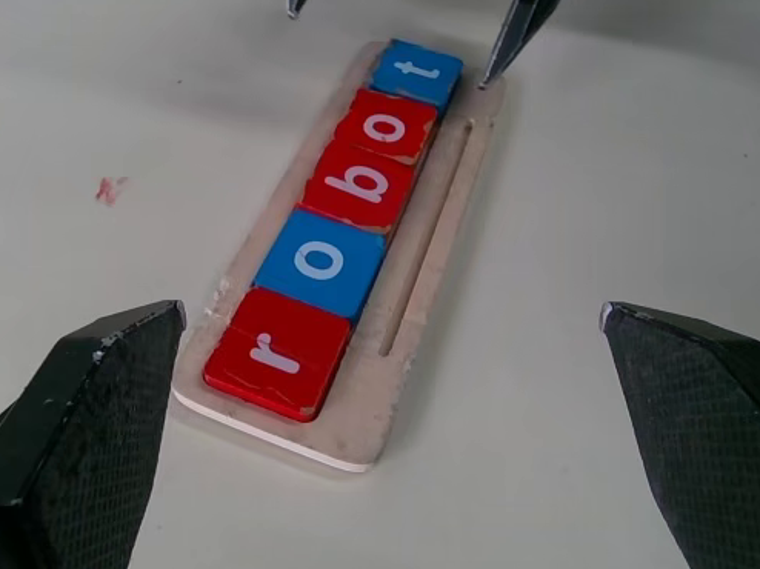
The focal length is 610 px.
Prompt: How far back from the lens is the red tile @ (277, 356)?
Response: Approx. 16.2 centimeters

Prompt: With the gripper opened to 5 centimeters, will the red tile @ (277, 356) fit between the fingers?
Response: Yes

